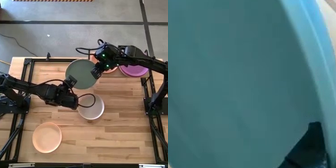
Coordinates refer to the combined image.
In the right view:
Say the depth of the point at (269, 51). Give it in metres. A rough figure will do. About 0.12 m.
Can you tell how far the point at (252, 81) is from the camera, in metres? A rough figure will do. The camera is 0.14 m from the point at (252, 81).
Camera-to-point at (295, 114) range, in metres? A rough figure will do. It's 0.12 m away.
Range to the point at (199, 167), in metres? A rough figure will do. About 0.19 m.
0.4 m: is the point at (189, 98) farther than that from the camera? no
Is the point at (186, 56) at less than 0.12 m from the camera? no
